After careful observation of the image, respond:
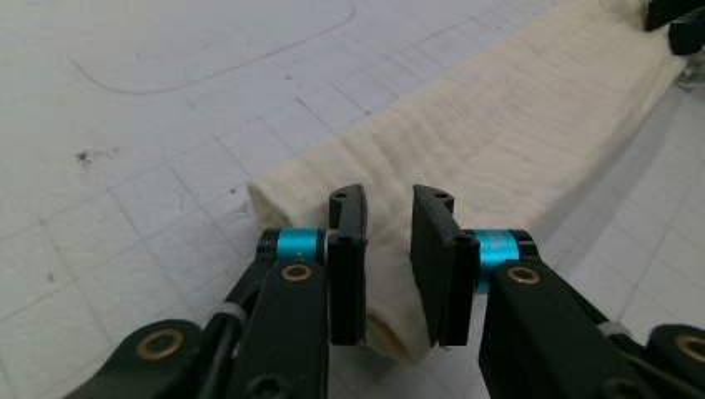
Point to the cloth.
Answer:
(516, 142)

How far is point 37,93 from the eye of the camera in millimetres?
138

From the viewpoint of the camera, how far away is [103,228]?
0.11 m

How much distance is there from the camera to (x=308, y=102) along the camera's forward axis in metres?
0.16

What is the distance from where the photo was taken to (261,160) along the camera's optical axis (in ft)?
0.45

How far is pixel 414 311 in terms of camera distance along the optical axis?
0.09 metres

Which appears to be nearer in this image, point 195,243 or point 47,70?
point 195,243

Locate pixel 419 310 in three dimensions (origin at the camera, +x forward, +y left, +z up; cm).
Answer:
(9.2, -1.7, -2.8)

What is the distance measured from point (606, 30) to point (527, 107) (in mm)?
102

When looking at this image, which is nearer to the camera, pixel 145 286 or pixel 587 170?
pixel 145 286

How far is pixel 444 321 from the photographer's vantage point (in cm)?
7.7

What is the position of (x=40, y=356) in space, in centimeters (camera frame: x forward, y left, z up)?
(9.1, 7.9, -4.0)

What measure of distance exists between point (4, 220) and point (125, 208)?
33mm

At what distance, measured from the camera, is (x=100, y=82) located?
0.478ft

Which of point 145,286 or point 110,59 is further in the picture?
point 110,59

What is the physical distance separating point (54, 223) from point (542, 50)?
0.779 ft

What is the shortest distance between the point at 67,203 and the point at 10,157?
0.03 m

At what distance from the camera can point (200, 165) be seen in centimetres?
13.1
